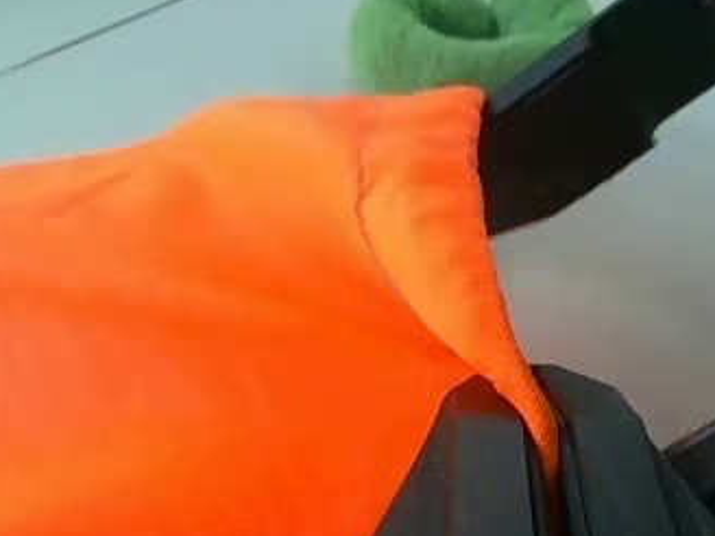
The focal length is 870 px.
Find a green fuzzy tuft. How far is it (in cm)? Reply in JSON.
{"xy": [423, 33], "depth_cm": 23.3}
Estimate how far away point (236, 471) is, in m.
0.109
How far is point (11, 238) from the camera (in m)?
0.146
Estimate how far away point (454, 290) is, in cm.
9.7
